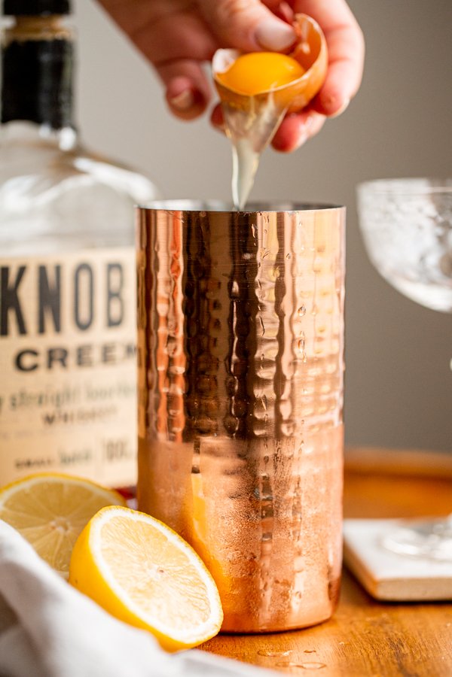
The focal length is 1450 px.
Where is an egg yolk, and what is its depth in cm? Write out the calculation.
Position in the image: (260, 72)
Edge pixels: (217, 79), (301, 66)
Apparent span = sqrt((301 - 217)**2 + (79 - 66)**2) = 85 px
Physical span ~ 3.6 cm
Depth = focal length * physical span / apparent span = 1450 * 3.6 / 85 = 61.4 cm
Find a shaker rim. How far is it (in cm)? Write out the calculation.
Position in the image: (230, 208)
Edge pixels: (137, 205), (343, 207)
Apparent span = sqrt((343 - 137)**2 + (207 - 205)**2) = 206 px
Physical span ~ 8.9 cm
Depth = focal length * physical span / apparent span = 1450 * 8.9 / 206 = 62.6 cm
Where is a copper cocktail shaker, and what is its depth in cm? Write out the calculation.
Position in the image: (246, 399)
Edge pixels: (225, 207), (267, 628)
Apparent span = sqrt((267 - 225)**2 + (628 - 207)**2) = 423 px
Physical span ~ 16.6 cm
Depth = focal length * physical span / apparent span = 1450 * 16.6 / 423 = 56.9 cm
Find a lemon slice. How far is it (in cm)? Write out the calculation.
Position in the image: (146, 577)
Edge pixels: (84, 529), (215, 632)
Apparent span = sqrt((215 - 84)**2 + (632 - 529)**2) = 167 px
Physical span ~ 6.3 cm
Depth = focal length * physical span / apparent span = 1450 * 6.3 / 167 = 54.7 cm
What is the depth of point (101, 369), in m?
0.745
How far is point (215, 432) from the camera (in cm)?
56.8
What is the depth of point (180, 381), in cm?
57.3
